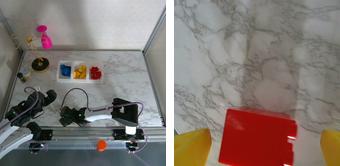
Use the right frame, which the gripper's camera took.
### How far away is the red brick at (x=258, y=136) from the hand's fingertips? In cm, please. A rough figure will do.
2 cm

